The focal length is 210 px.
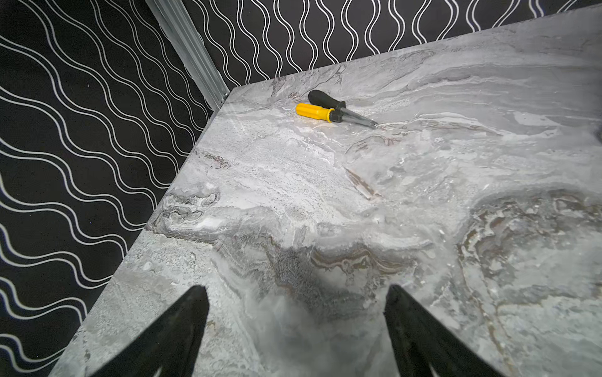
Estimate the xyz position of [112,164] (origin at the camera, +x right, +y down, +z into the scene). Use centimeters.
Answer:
(-27.1, -1.9, 30.9)

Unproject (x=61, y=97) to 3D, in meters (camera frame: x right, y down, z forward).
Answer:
(-0.296, -0.095, 0.264)

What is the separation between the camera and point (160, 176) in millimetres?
384

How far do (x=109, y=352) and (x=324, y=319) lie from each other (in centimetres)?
20.7

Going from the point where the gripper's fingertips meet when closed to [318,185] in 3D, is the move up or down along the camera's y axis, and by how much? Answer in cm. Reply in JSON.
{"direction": "up", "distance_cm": 4.4}

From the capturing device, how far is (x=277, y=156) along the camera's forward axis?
11.79 inches

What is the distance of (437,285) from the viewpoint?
0.155 meters

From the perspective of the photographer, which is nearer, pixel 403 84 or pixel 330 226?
pixel 330 226

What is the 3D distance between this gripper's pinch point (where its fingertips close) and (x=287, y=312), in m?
0.094

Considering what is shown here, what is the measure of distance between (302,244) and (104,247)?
10.94 inches

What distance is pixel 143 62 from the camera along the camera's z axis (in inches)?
14.72

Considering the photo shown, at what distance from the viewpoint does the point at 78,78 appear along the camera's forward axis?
0.283 metres

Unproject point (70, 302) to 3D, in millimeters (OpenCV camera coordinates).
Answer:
(-265, 136, 247)

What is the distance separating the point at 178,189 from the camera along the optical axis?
316 millimetres

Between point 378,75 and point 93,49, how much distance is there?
0.432m

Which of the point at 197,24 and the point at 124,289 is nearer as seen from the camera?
the point at 124,289

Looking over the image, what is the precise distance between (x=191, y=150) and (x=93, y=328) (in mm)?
321

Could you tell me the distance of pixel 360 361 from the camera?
0.142 metres

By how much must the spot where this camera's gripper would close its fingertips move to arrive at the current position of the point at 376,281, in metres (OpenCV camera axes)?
(0.064, 0.026, 0.073)

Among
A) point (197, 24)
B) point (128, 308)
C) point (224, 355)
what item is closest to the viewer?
point (224, 355)

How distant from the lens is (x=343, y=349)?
0.487 feet

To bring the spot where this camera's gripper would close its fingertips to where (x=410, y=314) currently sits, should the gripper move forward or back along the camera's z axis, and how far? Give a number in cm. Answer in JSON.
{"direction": "back", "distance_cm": 2.0}

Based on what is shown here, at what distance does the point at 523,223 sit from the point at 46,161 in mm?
481

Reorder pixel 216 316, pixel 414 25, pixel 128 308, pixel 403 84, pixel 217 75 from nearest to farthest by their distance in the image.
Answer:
1. pixel 216 316
2. pixel 128 308
3. pixel 403 84
4. pixel 414 25
5. pixel 217 75

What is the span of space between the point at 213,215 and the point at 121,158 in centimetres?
18.7

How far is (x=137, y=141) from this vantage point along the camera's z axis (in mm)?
350

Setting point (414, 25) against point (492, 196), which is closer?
point (492, 196)
